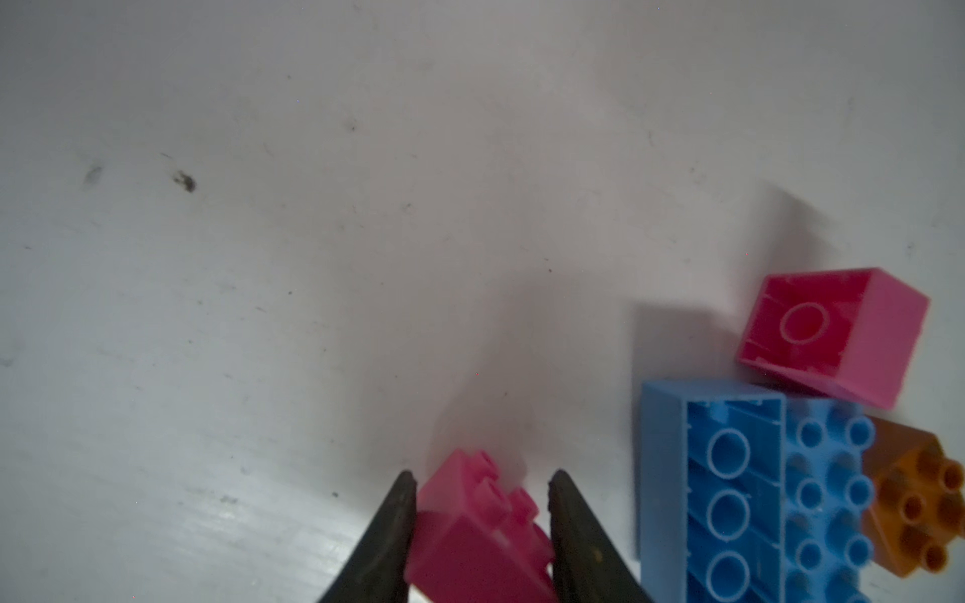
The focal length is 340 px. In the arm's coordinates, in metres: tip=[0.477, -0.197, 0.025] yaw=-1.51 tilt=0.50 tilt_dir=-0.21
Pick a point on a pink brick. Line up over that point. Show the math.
Pink brick: at (832, 331)
Going straight down, the gripper lands at: (474, 473)
Offset right in the image ~ 0.099 m
Offset up in the image ~ 0.041 m
Image right, in the arm's axes = (cos(yaw), sin(yaw)) = (cos(-1.51), sin(-1.51)) = (0.061, -0.998)
Image up, in the arm's axes = (-sin(yaw), cos(yaw)) = (0.998, 0.061)
Move = offset right * image right + offset up * image up = 0.099 * (0.061, -0.998) + 0.041 * (0.998, 0.061) = (0.047, -0.096) m
New position = tip + move = (0.477, -0.197) + (0.047, -0.096) = (0.524, -0.293) m
Distance to move = sqrt(0.047**2 + (-0.096)**2) = 0.107 m
Lined up before the move (within 0.02 m)? 0.107 >= 0.02, so no
